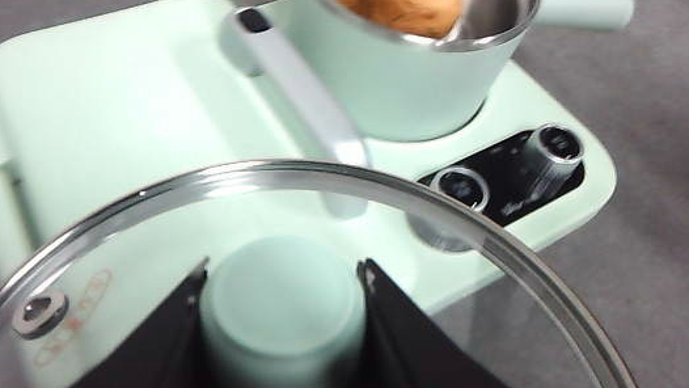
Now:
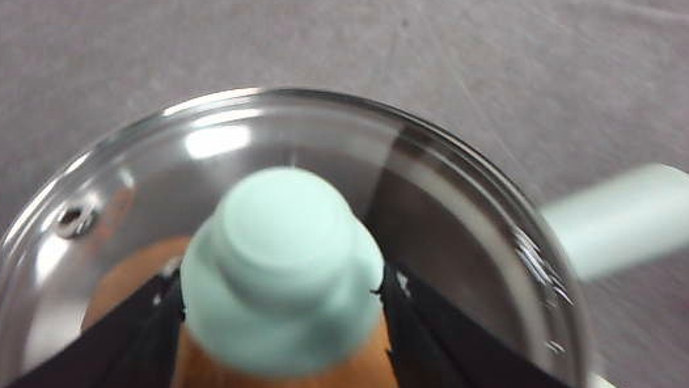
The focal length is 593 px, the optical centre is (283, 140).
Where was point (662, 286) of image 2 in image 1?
[617, 118]
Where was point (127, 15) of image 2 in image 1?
out of view
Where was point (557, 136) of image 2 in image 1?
[586, 35]
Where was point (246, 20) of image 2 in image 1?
out of view
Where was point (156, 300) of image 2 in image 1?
on the gripper
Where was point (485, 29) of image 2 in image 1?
out of view
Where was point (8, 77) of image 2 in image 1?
out of view
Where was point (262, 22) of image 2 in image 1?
out of view
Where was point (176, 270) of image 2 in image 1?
on the gripper
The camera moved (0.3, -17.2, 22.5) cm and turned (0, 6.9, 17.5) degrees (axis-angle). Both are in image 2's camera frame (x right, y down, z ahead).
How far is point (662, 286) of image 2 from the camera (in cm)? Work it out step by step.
Same point in image 1: (617, 118)
Lens distortion: small
Corrected for the turn = (617, 118) rotated by (0, -6.9, -17.5) degrees = (509, 36)
Shift in y = 36 − 286 = -250 px
Pixels from centre = 36 − 140 = -104 px
Depth = (focal length × move down − pixels from centre × move ahead) ÷ shift = (593 × (-17.2) − (-104) × 22.5) ÷ (-250) = (-10199.6 − (-2340)) ÷ (-250) = -7859.6 ÷ (-250) = 31.4 cm
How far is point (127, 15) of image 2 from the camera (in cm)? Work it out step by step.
Same point in image 1: out of view, so can't triangulate
Depth by eye ≈ 45.8 cm
